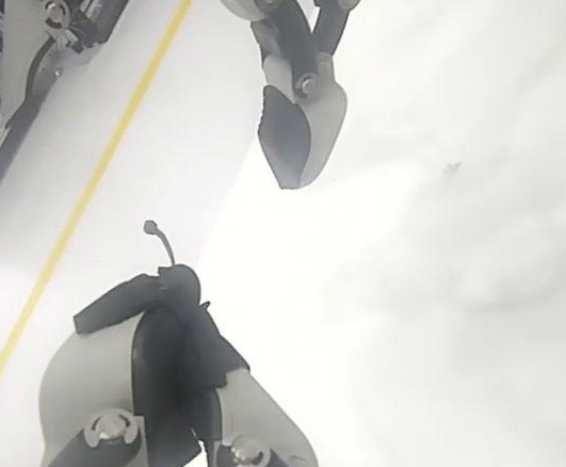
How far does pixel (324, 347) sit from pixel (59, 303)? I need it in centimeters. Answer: 178.6 centimeters or so.
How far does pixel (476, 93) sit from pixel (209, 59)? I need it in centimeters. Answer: 187.4 centimeters or so.
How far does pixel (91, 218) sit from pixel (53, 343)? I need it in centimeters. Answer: 59.0 centimeters or so.
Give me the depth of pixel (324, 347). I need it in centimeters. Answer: Roughly 31.0 centimeters.
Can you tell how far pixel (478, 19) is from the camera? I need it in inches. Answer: Depth: 15.6 inches.
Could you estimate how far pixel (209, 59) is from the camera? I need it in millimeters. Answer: About 2081 millimeters from the camera.
